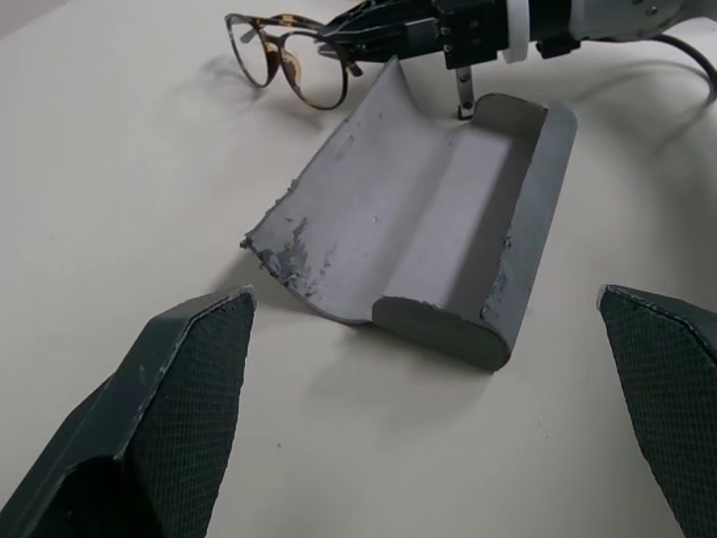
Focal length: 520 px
In this image, the depth of the point at x=404, y=127 is roughly 31.0 centimetres.
The distance from the point at x=673, y=487 to the point at x=606, y=209 is 21.8 centimetres.
The point at x=691, y=358 lies at roughly 7.0 centimetres from the camera.
The point at x=636, y=201 lies at roughly 26.7 centimetres from the camera.
